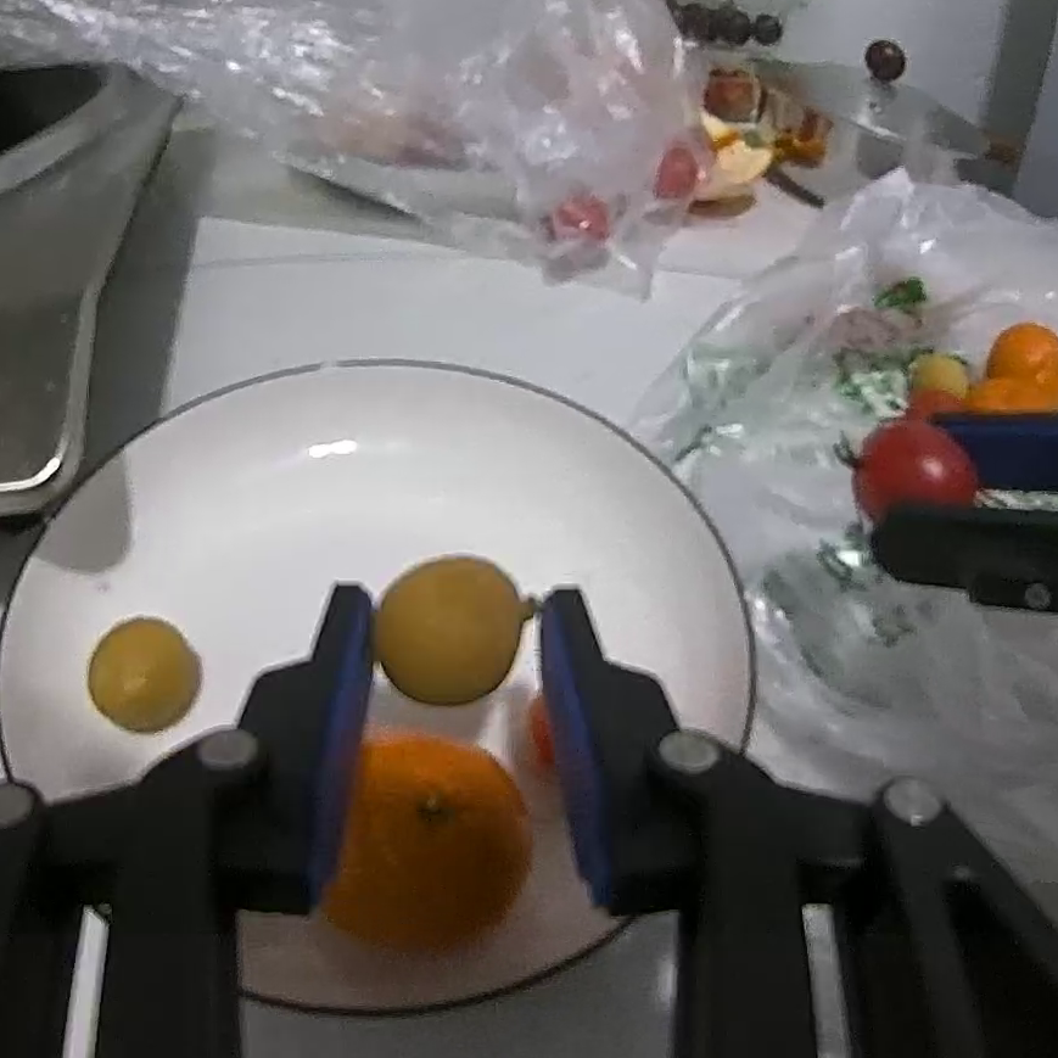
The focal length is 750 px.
In this photo, the way the white plate at pixel (262, 480) must go, left or right, to reach the small yellow fruit at pixel (451, 628) is right.
In distance from the camera, the white plate at pixel (262, 480) compared with the small yellow fruit at pixel (451, 628) is farther.
